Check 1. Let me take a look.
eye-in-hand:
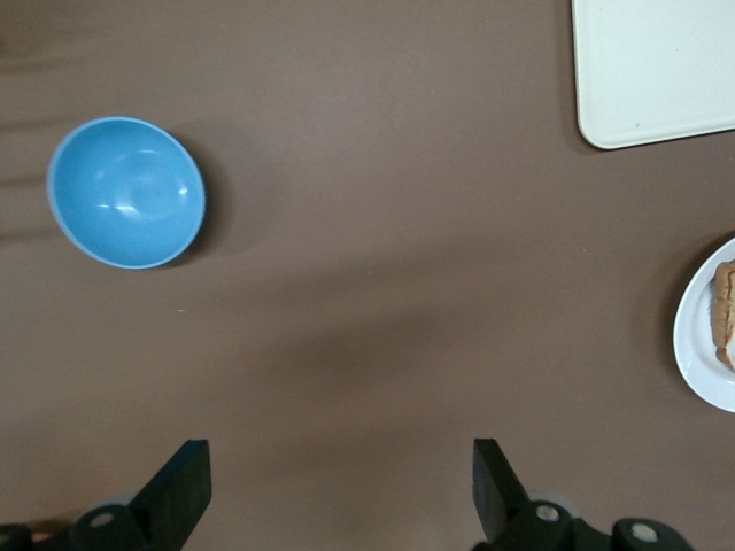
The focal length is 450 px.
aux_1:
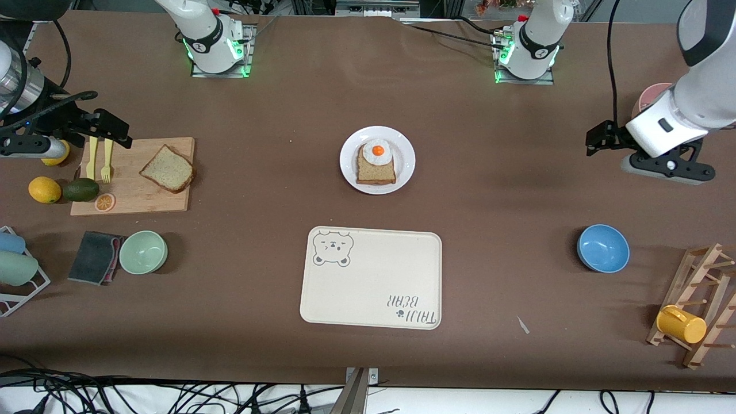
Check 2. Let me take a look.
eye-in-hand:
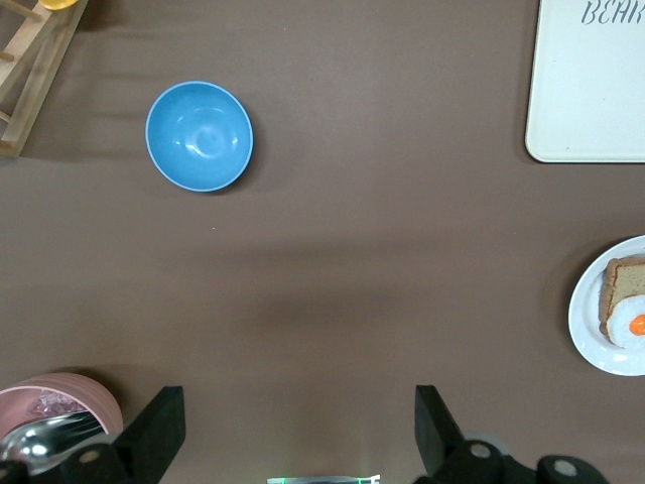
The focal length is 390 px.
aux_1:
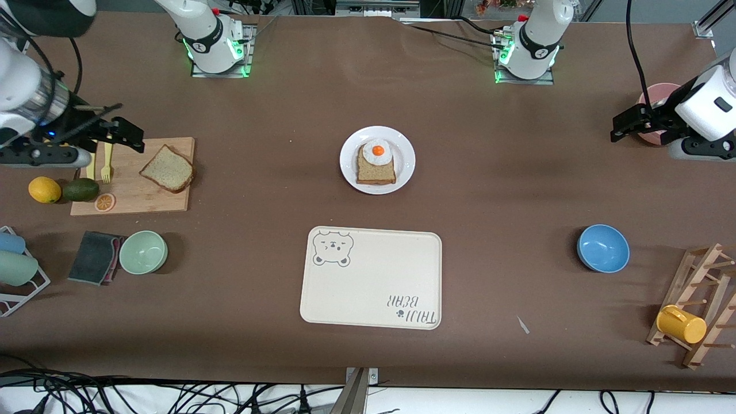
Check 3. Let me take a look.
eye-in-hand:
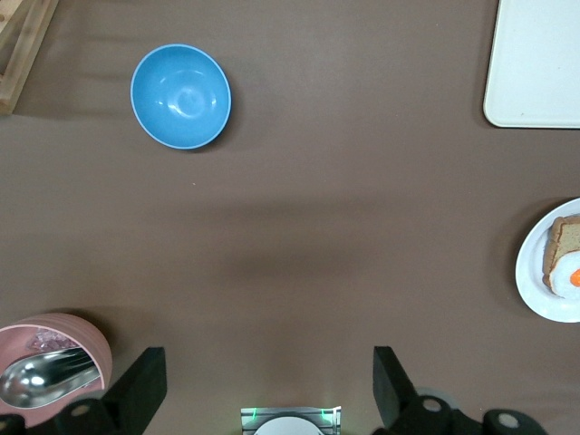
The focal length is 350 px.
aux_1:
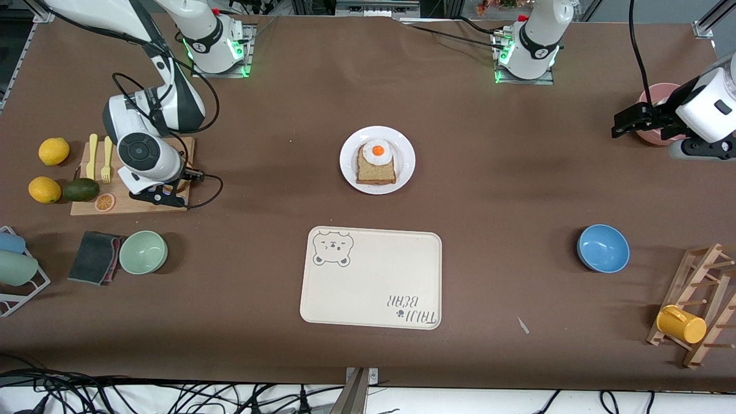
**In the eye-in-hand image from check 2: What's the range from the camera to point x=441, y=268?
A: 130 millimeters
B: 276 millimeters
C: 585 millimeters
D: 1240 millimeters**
C: 585 millimeters

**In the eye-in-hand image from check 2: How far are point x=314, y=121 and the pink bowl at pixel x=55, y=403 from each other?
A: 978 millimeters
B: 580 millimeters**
B: 580 millimeters

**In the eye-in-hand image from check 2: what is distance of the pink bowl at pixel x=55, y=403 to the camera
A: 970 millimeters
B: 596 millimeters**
B: 596 millimeters

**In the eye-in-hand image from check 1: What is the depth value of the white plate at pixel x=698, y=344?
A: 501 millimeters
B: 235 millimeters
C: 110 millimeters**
A: 501 millimeters

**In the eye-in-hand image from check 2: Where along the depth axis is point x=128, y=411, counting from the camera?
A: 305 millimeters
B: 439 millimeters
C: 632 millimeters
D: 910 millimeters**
C: 632 millimeters

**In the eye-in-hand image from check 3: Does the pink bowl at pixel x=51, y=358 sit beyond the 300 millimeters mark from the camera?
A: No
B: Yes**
B: Yes

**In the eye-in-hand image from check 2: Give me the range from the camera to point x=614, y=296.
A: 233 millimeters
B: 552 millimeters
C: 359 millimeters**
B: 552 millimeters

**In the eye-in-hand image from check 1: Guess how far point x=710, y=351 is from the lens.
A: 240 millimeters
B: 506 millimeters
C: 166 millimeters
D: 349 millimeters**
B: 506 millimeters

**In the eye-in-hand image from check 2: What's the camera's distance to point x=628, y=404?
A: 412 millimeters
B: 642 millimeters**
B: 642 millimeters

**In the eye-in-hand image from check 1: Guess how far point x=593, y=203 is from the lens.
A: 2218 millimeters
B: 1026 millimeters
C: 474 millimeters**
C: 474 millimeters

